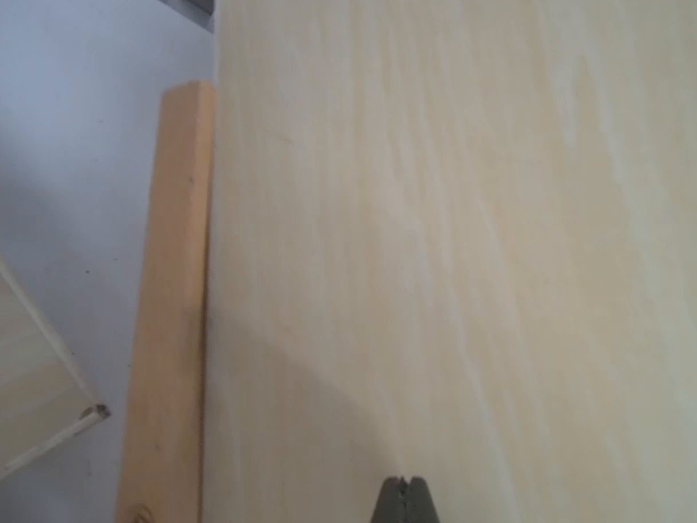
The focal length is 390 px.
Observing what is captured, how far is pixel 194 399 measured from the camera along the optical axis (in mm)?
120

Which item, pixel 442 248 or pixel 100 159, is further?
pixel 100 159

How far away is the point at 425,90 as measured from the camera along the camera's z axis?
116 millimetres

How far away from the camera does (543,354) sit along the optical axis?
0.091 meters

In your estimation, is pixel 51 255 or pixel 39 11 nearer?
pixel 51 255

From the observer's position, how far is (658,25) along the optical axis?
0.099 m

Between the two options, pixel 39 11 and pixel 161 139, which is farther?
pixel 39 11

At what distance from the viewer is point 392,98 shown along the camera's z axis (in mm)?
120

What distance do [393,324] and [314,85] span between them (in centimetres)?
7.7

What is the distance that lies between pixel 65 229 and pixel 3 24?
0.352ft

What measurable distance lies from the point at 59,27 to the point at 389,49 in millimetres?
210

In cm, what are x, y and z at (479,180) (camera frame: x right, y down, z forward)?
(3.6, -2.0, 10.5)

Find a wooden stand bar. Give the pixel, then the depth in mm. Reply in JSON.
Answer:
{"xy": [167, 336], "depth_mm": 124}

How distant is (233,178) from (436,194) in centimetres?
6.8

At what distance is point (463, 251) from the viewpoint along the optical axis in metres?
0.102

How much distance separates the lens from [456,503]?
0.291 ft

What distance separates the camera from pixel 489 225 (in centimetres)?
10.1

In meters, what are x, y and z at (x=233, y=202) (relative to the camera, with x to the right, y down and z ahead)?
(-0.038, -0.018, 0.132)
